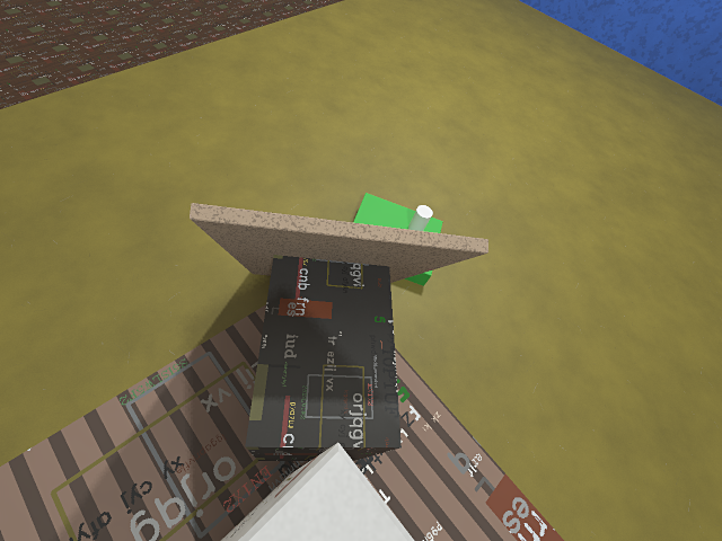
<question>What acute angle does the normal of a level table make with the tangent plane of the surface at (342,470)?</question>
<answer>90 deg</answer>
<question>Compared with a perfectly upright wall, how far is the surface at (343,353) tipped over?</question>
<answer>90 deg</answer>
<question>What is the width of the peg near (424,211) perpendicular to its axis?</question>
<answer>2 centimetres</answer>
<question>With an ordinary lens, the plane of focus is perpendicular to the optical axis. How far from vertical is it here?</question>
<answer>56 deg</answer>
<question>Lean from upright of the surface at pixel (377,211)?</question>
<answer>90 deg</answer>
